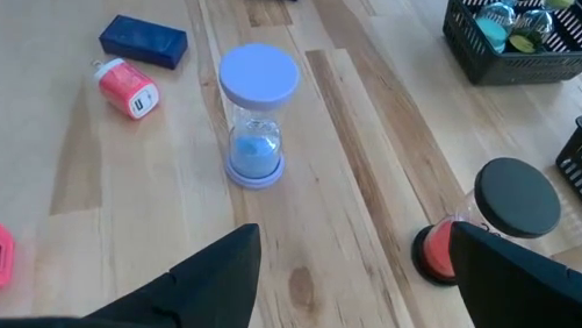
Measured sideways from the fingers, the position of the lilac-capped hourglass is 5cm to the left.
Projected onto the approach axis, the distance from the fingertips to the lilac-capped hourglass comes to 12cm.
